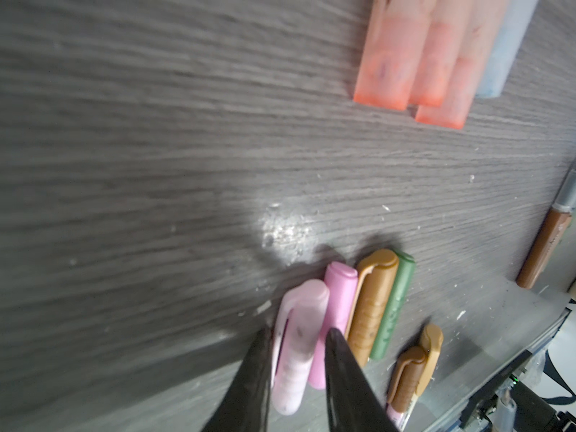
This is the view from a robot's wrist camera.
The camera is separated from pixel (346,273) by 9 centimeters.
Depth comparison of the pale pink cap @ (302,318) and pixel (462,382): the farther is pixel (462,382).
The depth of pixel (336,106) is 7 centimeters.
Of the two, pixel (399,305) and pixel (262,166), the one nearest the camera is pixel (262,166).
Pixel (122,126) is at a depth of 5 centimeters.
